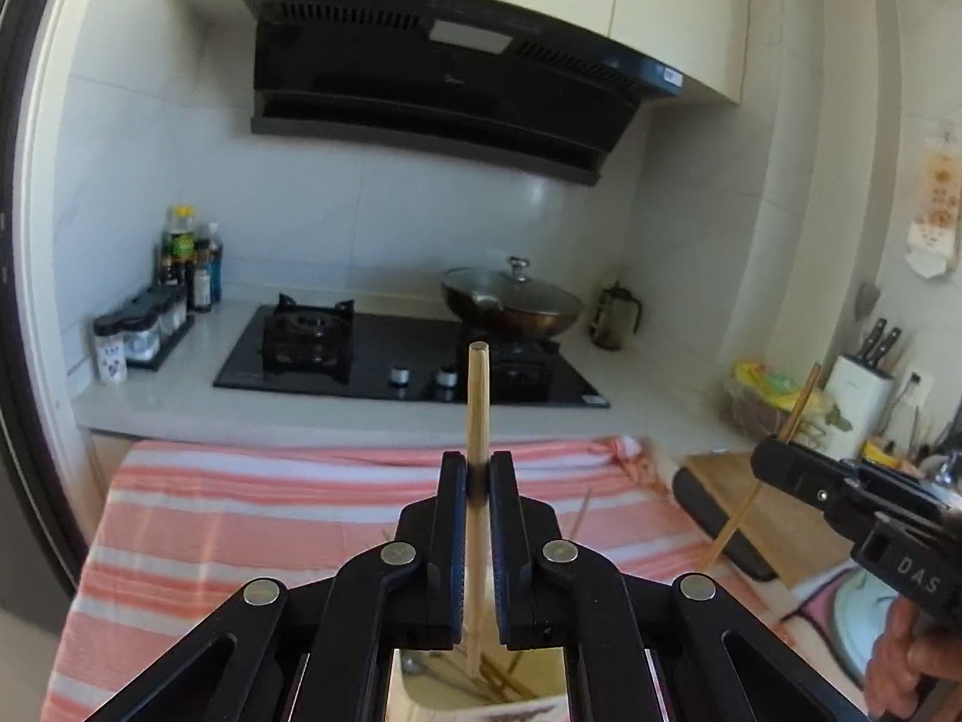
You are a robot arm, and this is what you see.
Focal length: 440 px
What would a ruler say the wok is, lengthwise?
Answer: ~0.294 metres.
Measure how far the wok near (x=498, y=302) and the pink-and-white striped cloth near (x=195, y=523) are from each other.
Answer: ~0.608 metres.
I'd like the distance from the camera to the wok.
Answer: ~0.797 metres.
